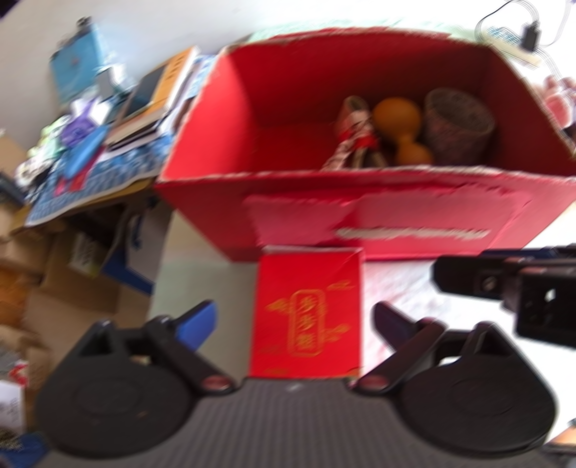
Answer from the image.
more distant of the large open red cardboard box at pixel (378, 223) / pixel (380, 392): the large open red cardboard box at pixel (378, 223)
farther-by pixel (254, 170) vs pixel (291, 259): 10.2 cm
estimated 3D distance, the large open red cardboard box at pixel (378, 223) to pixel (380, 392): 12.4 cm
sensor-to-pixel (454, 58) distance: 19.9 cm
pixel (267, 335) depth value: 18.1 cm
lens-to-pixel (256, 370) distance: 17.1 cm
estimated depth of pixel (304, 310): 18.4 cm
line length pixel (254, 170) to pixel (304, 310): 18.5 cm
